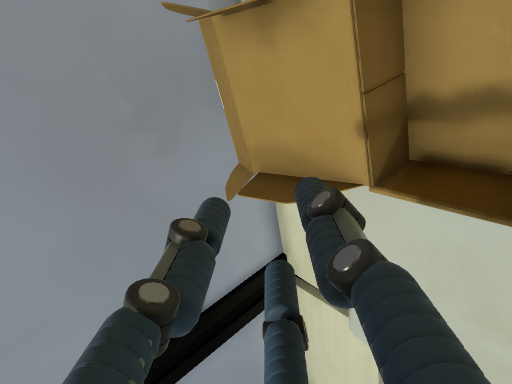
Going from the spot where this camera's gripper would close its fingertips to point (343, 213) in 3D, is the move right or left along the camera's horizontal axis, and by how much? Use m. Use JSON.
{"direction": "right", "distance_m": 0.024}

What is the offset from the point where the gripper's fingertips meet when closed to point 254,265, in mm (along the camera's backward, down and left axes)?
(-453, 109, 8)

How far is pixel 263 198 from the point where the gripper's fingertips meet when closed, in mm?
154

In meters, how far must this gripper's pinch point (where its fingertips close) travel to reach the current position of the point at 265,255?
0.473

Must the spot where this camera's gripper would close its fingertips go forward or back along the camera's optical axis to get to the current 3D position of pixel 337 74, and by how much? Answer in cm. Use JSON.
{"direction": "forward", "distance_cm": 9.8}

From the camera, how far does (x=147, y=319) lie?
90mm

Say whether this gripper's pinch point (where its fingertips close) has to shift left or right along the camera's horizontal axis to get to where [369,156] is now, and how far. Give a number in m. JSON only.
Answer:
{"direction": "right", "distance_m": 0.086}

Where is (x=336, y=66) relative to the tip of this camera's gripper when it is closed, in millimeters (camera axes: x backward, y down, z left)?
(-95, -116, -54)

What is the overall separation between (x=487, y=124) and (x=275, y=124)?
0.168 metres

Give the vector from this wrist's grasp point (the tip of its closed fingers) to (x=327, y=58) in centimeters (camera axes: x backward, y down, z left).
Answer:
(-9.6, -12.2, -4.8)

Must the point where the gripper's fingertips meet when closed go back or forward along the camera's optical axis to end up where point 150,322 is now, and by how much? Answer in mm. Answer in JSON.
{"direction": "back", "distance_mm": 76}

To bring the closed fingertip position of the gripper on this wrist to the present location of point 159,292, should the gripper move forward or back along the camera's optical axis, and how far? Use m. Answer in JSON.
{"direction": "back", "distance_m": 0.069}

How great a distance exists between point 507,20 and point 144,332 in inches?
10.69

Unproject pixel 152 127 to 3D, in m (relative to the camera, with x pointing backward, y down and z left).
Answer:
(-0.417, -0.077, 0.124)

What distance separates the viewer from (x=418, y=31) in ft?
0.868

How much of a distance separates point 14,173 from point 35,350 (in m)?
0.218

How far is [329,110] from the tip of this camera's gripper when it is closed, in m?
0.156

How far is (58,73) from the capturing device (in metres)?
0.339

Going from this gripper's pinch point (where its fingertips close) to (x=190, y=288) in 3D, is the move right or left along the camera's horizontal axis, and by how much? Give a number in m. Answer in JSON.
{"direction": "left", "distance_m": 0.026}

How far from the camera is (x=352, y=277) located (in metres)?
0.084
